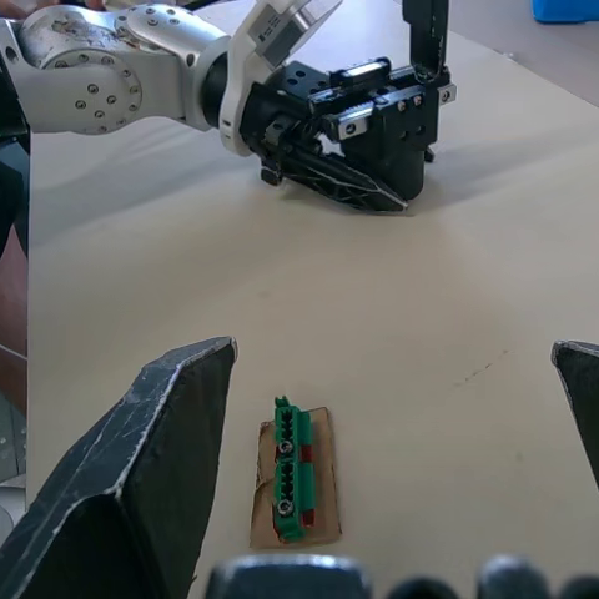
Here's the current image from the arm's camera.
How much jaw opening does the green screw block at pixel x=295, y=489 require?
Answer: approximately 0.5 in
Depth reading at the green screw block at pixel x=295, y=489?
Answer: approximately 6.3 in
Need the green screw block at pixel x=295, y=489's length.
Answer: approximately 1.8 in
